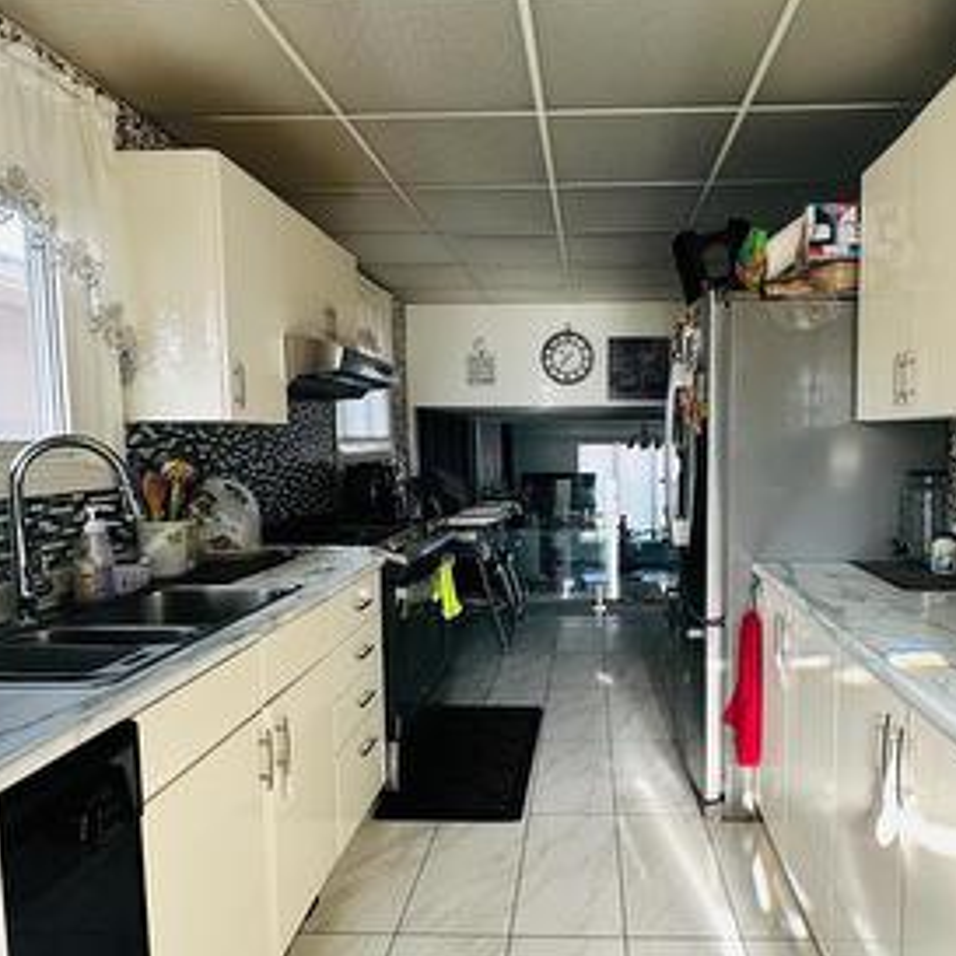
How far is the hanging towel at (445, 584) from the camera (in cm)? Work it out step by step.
Opposite edges: (442, 556), (453, 621)
Actual size: about 30.2 cm
Size in the image = sqrt((453 - 442)^2 + (621 - 556)^2) = 66 px
Focal length: about 750 px
Depth = focal length * actual size / size in the image = 750 * 30.2 / 66 = 343.2 cm
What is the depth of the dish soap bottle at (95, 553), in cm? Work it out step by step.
Opposite edges: (95, 508), (94, 600)
Actual size: about 23.7 cm
Size in the image = sqrt((95 - 94)^2 + (600 - 508)^2) = 92 px
Depth = focal length * actual size / size in the image = 750 * 23.7 / 92 = 193.2 cm
